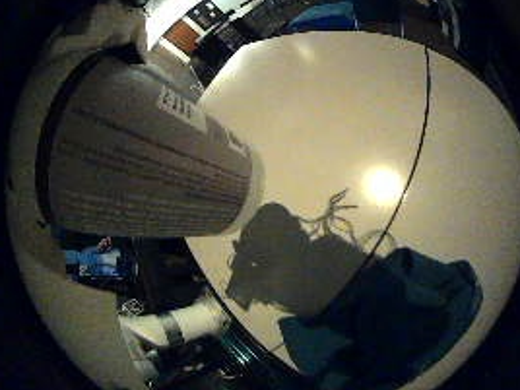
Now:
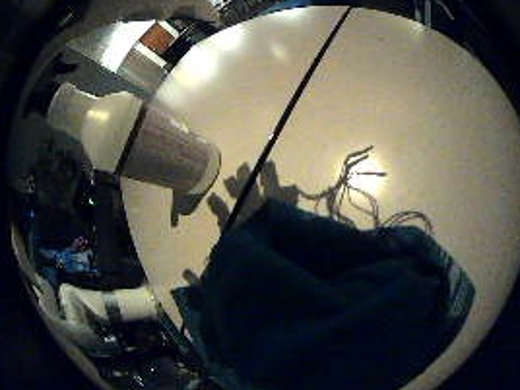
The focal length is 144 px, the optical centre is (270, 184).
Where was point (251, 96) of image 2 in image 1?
[371, 144]
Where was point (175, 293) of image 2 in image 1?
[285, 322]
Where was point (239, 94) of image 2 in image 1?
[356, 136]
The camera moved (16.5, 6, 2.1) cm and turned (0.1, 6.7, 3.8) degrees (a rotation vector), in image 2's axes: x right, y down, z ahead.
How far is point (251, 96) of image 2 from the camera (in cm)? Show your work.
Same point in image 1: (371, 144)
Lens distortion: too large to triangulate
Depth by eye ≈ 19.9 cm
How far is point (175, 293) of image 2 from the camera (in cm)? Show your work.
Same point in image 1: (285, 322)
Lens distortion: too large to triangulate
Depth by eye ≈ 16.2 cm
